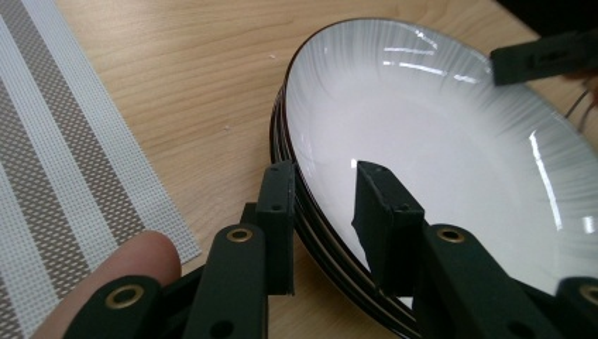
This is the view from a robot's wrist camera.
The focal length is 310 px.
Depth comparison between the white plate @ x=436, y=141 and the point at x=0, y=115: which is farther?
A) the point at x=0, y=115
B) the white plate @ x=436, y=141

B) the white plate @ x=436, y=141

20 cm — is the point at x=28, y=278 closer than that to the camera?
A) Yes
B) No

A) Yes

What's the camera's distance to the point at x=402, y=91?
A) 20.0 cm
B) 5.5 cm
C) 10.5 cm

A) 20.0 cm

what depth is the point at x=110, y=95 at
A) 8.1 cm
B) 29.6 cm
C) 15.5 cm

C) 15.5 cm

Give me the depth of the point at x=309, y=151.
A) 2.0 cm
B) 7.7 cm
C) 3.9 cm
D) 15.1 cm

D) 15.1 cm

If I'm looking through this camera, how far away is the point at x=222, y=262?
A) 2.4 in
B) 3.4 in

A) 2.4 in

